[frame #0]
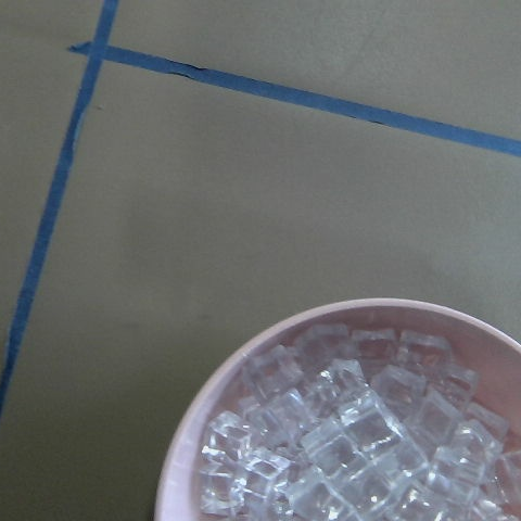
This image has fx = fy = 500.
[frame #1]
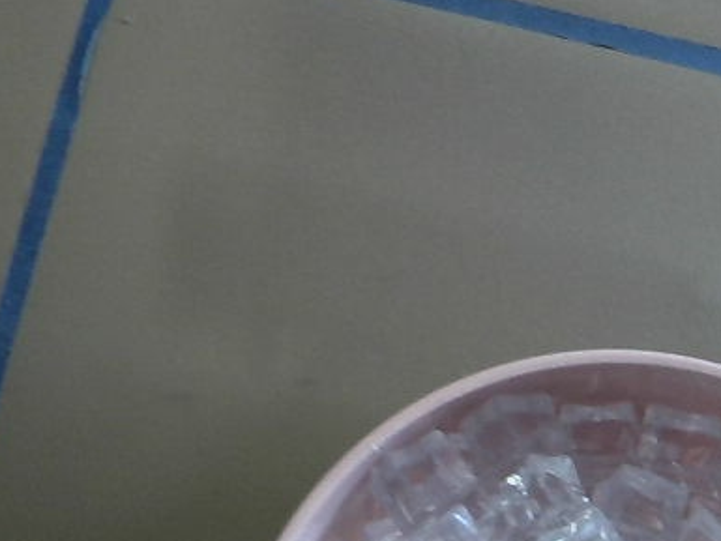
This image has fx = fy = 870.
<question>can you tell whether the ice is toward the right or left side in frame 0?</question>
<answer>right</answer>
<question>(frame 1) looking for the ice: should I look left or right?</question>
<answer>right</answer>
